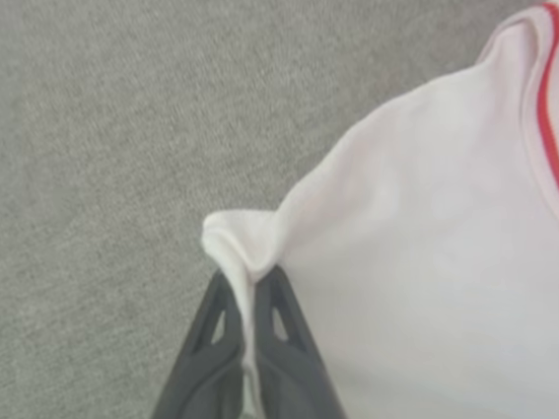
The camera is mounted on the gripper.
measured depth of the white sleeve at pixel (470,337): 11.8 centimetres
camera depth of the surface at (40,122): 18.3 centimetres
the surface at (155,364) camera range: 14.2 centimetres
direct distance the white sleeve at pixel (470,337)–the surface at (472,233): 2.8 centimetres
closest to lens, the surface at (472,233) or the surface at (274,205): the surface at (472,233)
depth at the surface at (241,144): 16.3 centimetres
